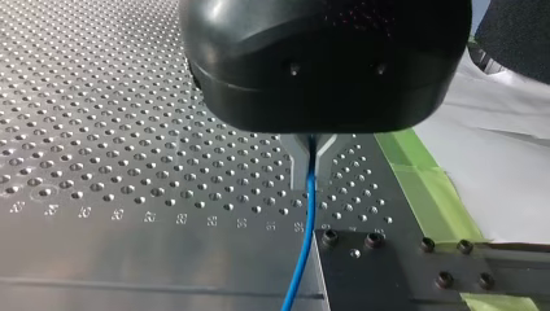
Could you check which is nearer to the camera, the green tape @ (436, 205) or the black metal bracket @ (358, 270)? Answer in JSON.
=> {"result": "black metal bracket"}
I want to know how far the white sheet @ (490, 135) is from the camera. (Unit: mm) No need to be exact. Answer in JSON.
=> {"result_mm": 460}
